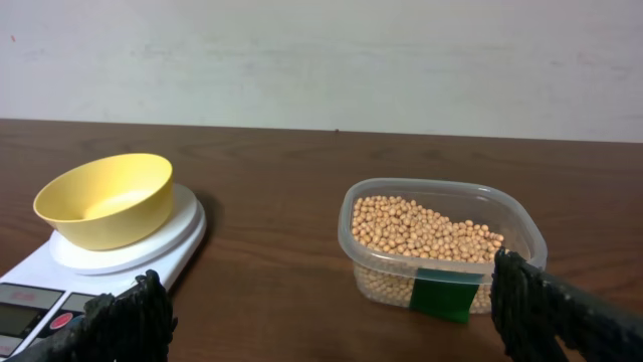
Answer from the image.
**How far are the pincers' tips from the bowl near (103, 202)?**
about 345 millimetres

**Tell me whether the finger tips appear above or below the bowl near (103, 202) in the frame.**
below

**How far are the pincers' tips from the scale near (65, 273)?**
about 312 millimetres

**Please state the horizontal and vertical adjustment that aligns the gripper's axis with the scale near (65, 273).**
left: 234 millimetres, down: 131 millimetres

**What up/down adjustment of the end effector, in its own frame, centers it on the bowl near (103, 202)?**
down: 97 millimetres

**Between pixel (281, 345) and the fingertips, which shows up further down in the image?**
pixel (281, 345)

